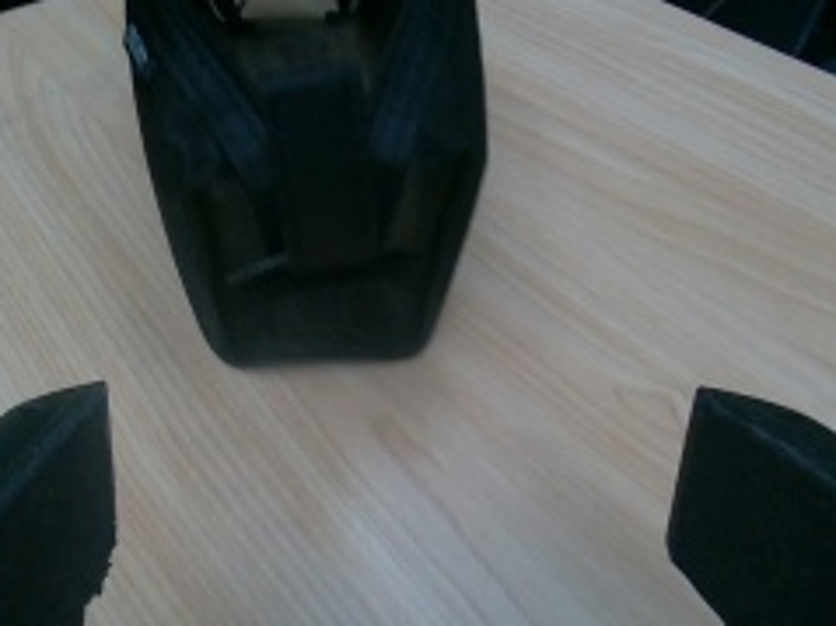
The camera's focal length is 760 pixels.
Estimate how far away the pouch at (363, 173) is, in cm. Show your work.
Real span ≈ 7.2 cm
Opposite edges: (152, 173), (484, 173)
Span in pixels = 484 − 152 = 332 px
Distance = focal length × real span ÷ span in pixels = 760 × 7.2 ÷ 332 = 16.5 cm
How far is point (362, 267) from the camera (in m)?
0.17
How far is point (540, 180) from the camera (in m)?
0.25
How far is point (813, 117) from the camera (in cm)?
27.7
